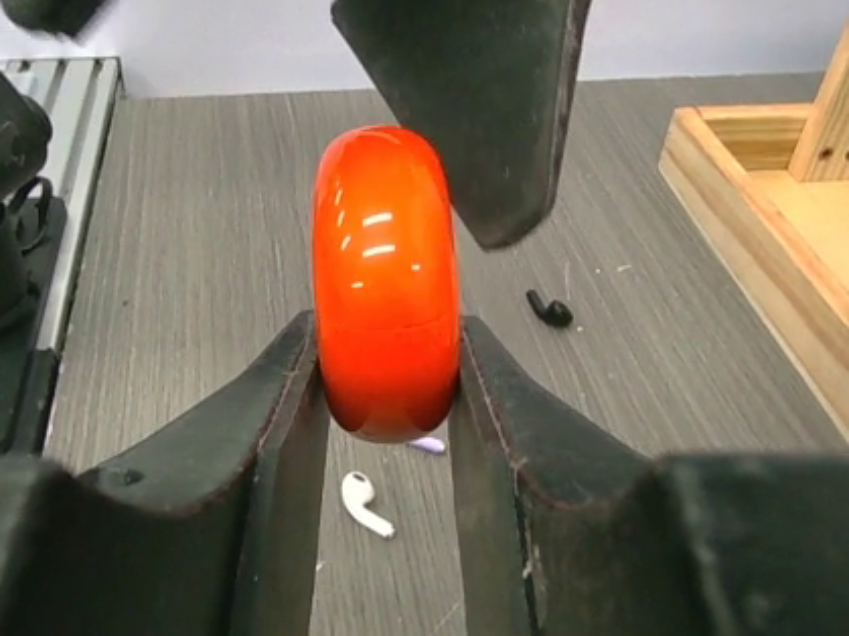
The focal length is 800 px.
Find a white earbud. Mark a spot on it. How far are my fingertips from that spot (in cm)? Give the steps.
Where the fingertips would meet: at (388, 331), depth ~ 14.9 cm
White earbud: at (355, 491), depth ~ 36.1 cm
Forward = object depth - fingertip depth = 36.1 - 14.9 = 21.2 cm
Right of the fingertips ~ -1.8 cm
Down from the fingertips ~ 9.8 cm
Distance = sqrt(forward**2 + right**2 + down**2) = sqrt(21.2**2 + (-1.8)**2 + 9.8**2) = 23.4 cm
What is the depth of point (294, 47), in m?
0.699
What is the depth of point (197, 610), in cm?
5.8
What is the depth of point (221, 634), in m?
0.065
